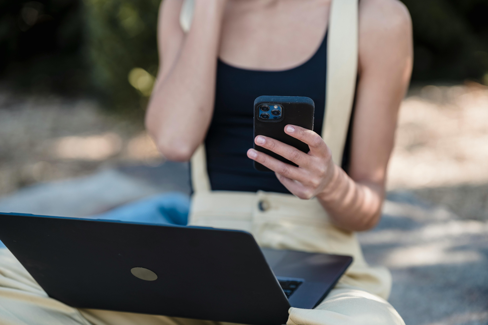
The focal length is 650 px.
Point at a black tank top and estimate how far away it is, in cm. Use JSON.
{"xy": [241, 116], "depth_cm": 103.0}
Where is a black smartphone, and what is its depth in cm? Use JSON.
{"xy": [280, 118], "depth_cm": 78.8}
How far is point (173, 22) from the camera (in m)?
1.153
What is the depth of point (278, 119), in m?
0.789
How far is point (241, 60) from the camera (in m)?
1.043
